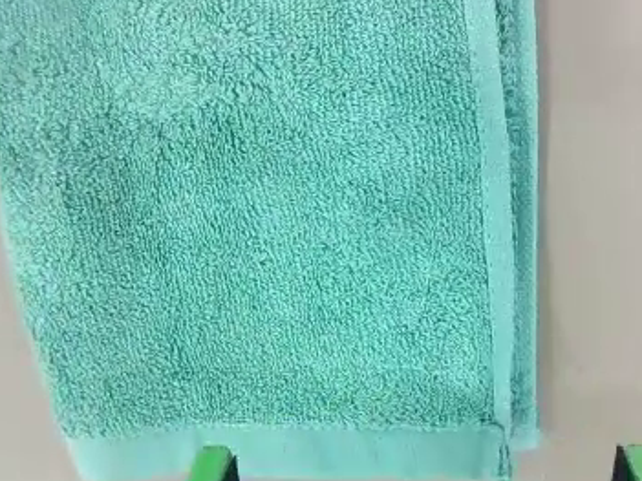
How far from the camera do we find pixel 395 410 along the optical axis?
0.201m

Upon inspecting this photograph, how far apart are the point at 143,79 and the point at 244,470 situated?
0.445 feet

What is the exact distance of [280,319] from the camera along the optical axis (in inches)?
8.00

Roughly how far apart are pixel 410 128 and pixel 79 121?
103 mm

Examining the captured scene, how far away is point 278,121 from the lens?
183 mm

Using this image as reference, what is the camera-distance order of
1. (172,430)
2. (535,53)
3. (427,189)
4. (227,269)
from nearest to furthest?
(535,53)
(427,189)
(227,269)
(172,430)

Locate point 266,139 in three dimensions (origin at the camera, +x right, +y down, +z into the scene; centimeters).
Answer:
(-1.6, -2.8, 18.6)

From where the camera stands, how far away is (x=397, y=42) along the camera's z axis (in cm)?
16.8

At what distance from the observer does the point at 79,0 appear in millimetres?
187

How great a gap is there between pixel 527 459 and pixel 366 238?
0.295 feet

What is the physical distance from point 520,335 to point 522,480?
0.183 ft

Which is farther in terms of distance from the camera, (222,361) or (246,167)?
(222,361)

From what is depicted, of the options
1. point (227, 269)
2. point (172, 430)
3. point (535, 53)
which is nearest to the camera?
point (535, 53)

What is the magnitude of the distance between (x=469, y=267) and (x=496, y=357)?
2.9 centimetres

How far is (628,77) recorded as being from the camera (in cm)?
15.4

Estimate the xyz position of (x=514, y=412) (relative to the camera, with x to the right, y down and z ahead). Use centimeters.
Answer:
(5.9, 5.2, 19.1)

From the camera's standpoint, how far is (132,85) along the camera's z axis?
0.191 metres

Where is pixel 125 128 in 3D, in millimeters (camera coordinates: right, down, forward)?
(-60, -34, 196)

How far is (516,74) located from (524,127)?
1.4cm

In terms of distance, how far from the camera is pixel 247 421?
21.9cm

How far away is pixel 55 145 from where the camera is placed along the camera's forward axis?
0.665 ft

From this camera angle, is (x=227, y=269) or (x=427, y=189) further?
(x=227, y=269)
